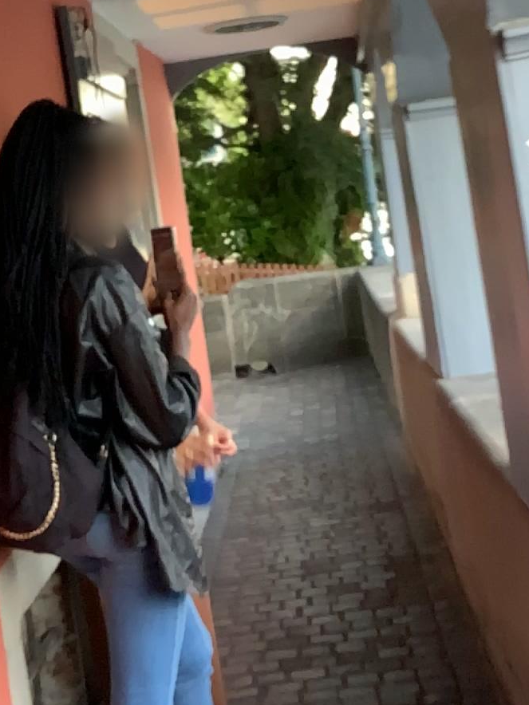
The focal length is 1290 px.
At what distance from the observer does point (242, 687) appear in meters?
3.76

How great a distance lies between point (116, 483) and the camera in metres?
2.31

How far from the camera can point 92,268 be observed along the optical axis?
2.25 m

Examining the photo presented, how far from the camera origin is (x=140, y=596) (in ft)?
7.87

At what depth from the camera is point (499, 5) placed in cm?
222

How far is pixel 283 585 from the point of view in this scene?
4705 millimetres

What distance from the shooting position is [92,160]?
95.6 inches

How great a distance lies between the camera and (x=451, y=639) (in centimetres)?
396

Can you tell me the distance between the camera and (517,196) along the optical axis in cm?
209
